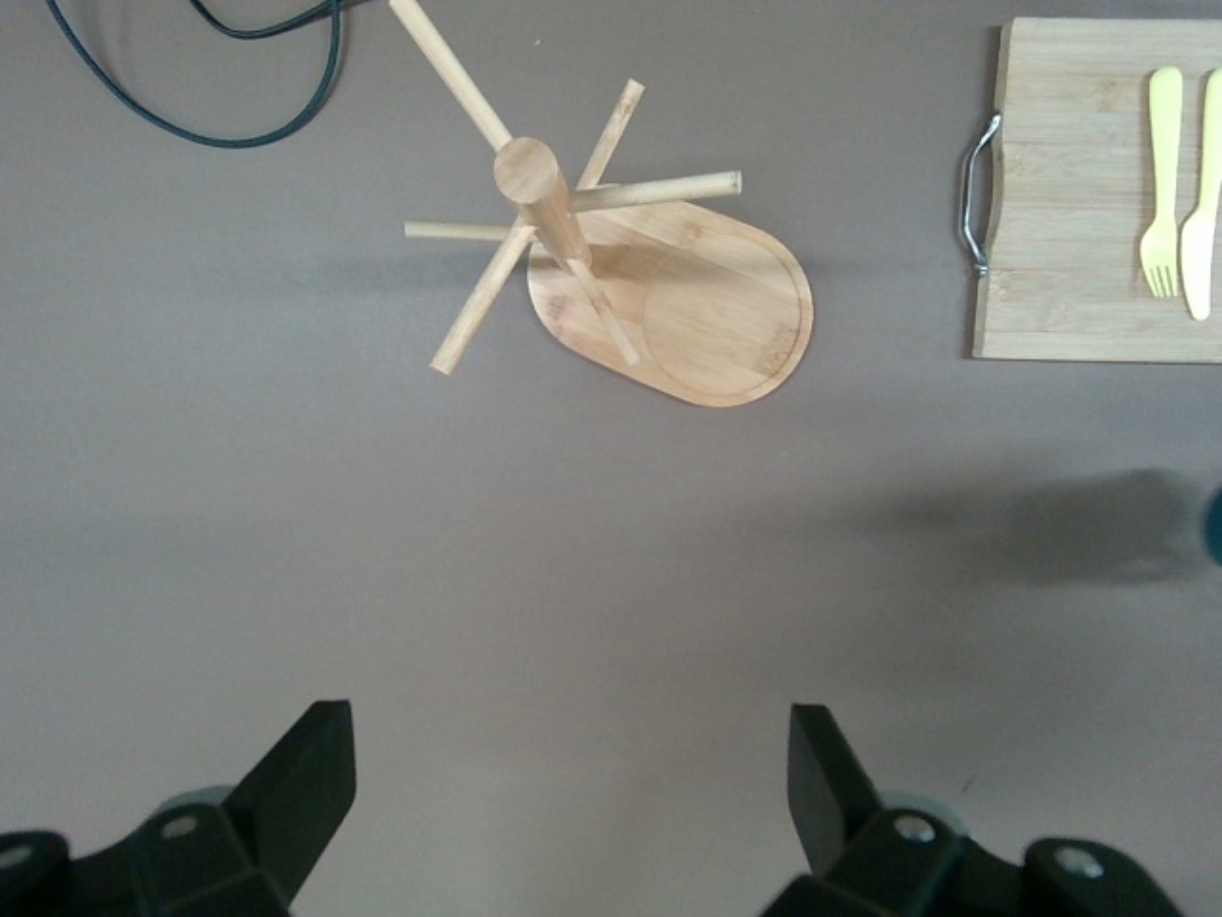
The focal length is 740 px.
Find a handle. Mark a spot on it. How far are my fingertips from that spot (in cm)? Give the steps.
Where the fingertips would meet: pixel (570, 746), depth ~ 16.4 cm
Handle: pixel (1169, 81), depth ~ 51.9 cm
Forward = object depth - fingertip depth = 51.9 - 16.4 = 35.5 cm
Right of the fingertips ~ 40.0 cm
Down from the fingertips ~ -33.4 cm
Distance = sqrt(forward**2 + right**2 + down**2) = sqrt(35.5**2 + 40.0**2 + (-33.4)**2) = 63.1 cm
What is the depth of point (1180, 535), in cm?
59.2
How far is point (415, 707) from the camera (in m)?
0.62
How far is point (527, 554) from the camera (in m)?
0.60
